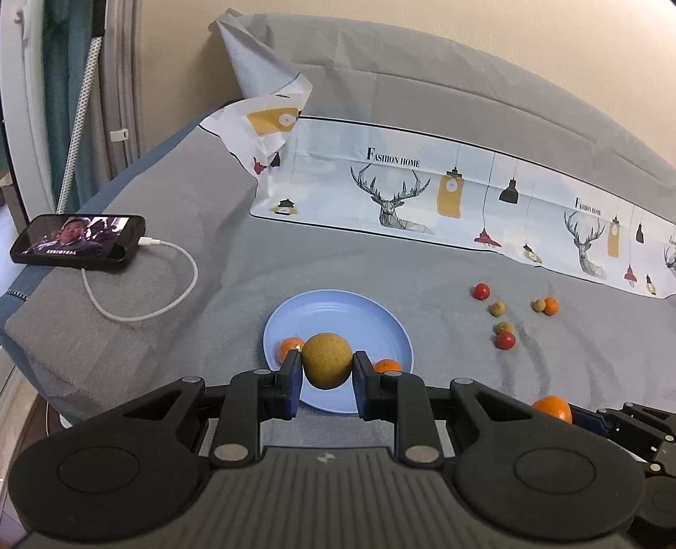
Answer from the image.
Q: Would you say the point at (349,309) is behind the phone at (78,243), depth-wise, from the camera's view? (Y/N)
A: Y
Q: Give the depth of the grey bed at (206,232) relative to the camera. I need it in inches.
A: 15.9 inches, roughly.
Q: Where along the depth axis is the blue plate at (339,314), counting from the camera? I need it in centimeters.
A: The blue plate at (339,314) sits about 47.3 centimeters away.
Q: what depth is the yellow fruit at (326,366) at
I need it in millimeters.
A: Its depth is about 134 millimeters.
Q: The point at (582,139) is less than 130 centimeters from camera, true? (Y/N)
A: Y
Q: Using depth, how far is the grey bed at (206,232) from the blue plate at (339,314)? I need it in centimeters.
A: Straight line: 22.0 centimeters.
